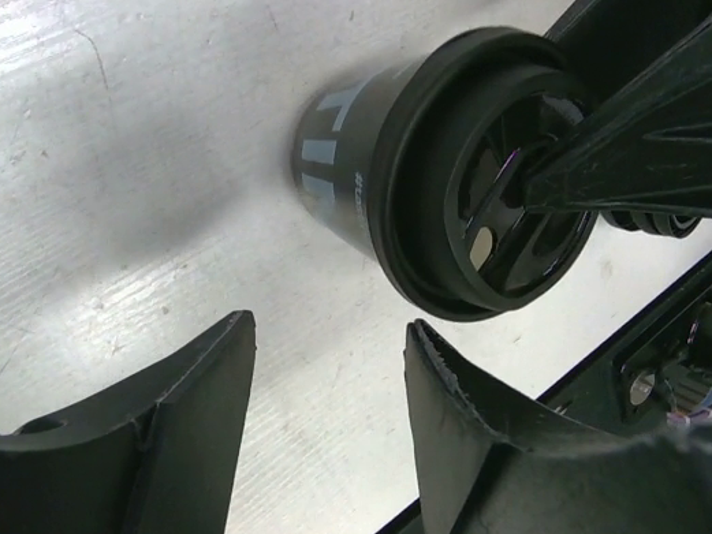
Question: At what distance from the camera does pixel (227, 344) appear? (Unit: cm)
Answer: 12cm

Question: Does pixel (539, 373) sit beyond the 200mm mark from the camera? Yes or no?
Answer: Yes

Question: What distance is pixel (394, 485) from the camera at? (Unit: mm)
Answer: 316mm

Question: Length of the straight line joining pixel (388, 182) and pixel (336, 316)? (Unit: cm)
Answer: 13cm

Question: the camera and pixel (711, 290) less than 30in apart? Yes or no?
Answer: Yes

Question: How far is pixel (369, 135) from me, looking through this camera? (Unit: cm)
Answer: 15cm

